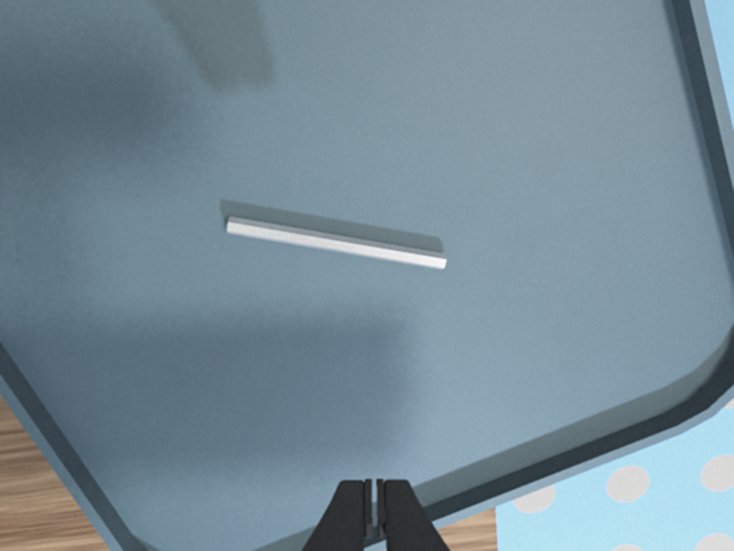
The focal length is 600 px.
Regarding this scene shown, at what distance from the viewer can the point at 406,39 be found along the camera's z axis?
17.2 cm

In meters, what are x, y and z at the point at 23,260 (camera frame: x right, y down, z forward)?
(-0.106, -0.005, 0.185)

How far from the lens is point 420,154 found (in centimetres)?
18.2

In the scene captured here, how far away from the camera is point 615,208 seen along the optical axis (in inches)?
7.50

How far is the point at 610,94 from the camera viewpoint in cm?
18.0

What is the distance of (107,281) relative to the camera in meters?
0.189

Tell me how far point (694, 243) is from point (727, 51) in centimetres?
5.9

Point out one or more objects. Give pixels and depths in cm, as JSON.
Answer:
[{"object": "tray", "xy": [337, 351], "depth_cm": 20.0}]

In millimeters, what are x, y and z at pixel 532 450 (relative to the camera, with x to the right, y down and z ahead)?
(60, 63, 216)

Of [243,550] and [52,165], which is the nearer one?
[52,165]

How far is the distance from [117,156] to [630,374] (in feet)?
0.596

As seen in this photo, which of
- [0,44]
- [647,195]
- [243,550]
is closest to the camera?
[0,44]

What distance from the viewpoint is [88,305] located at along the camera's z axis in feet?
0.625

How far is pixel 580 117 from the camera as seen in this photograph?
7.15 inches

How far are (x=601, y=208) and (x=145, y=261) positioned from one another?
0.473 feet

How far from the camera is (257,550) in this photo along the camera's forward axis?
0.222 meters

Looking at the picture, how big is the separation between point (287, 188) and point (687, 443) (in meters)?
0.173

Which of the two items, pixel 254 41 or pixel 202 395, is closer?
pixel 254 41
